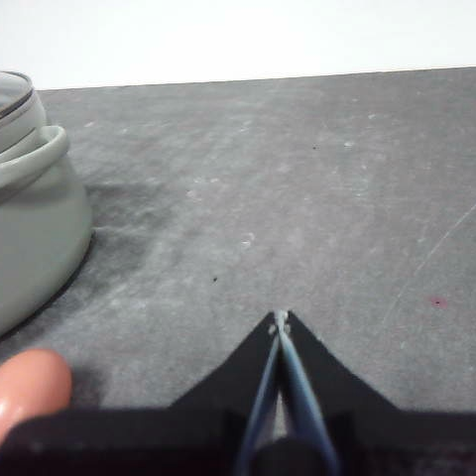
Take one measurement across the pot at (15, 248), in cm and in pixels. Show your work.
Physical size ≈ 18.5 cm
Edges: (24, 74), (24, 320)
Apparent size = 320 − 74 = 246 px
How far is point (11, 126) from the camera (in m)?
0.281
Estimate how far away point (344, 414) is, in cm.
6.6
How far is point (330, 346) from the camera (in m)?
0.269
